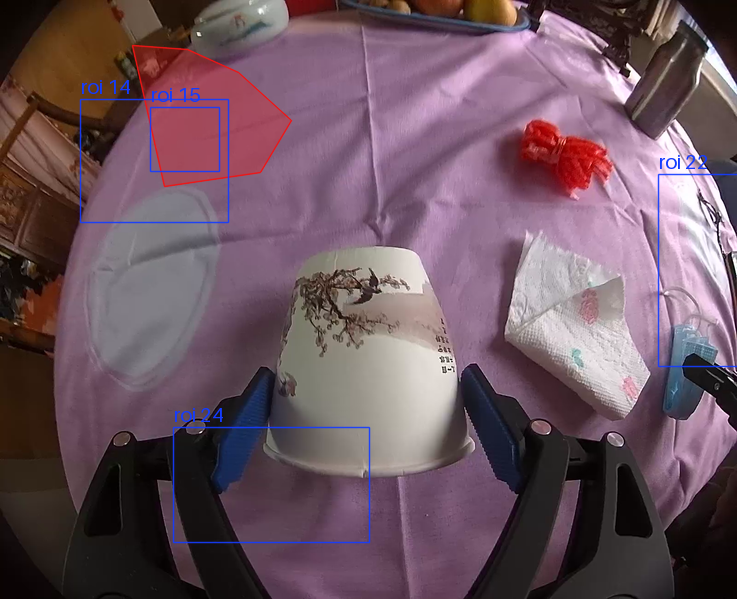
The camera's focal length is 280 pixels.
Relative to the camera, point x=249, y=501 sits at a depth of 121 millimetres.
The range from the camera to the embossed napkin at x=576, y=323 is 134 millimetres.
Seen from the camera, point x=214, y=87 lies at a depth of 223 millimetres.
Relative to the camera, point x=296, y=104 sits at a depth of 198 millimetres.
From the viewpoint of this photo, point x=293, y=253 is 160 millimetres away.
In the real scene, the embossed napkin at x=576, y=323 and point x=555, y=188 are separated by 101 millimetres, point to point.
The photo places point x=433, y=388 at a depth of 91 millimetres.
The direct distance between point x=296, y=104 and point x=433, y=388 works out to 238 millimetres.
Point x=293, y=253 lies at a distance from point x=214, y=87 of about 260 millimetres.
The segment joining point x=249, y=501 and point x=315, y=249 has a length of 154 millimetres.
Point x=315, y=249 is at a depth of 160 millimetres.
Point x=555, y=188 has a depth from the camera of 165 millimetres.
